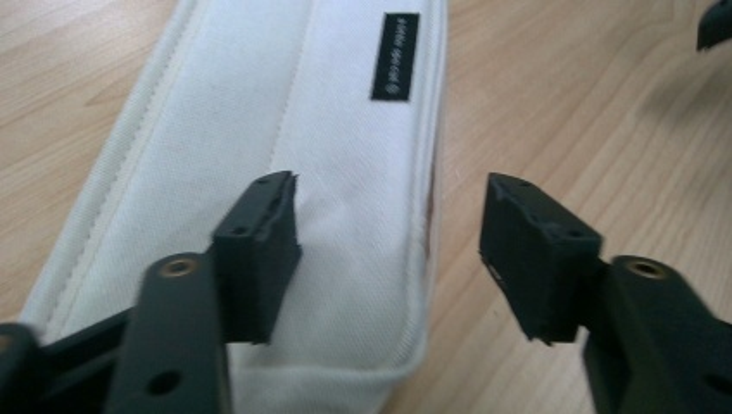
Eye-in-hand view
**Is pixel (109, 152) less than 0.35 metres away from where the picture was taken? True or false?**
True.

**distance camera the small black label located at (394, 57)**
18.1 centimetres.

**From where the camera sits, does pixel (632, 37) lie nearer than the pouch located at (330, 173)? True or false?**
False.

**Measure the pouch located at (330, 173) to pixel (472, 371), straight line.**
9.3 centimetres.

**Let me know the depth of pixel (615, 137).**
19.2 centimetres.

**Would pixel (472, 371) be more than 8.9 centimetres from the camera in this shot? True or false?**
True.

